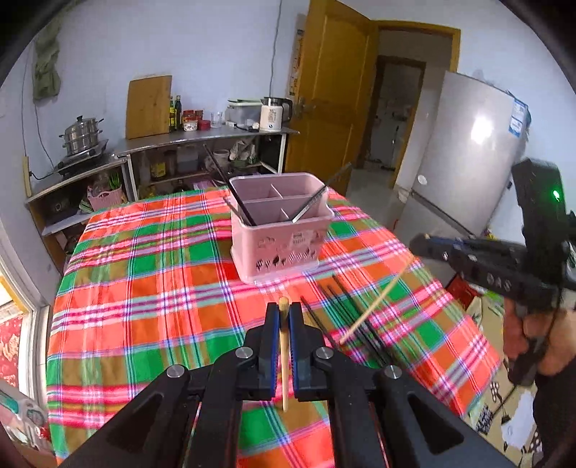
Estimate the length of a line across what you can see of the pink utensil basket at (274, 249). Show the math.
Actual size: about 17.6 cm
Edges: (278, 174), (285, 278)
Size in pixels = sqrt((285 - 278)^2 + (278 - 174)^2) = 104 px
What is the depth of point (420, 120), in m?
2.113
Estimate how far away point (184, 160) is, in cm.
138.1
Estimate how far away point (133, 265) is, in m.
0.332
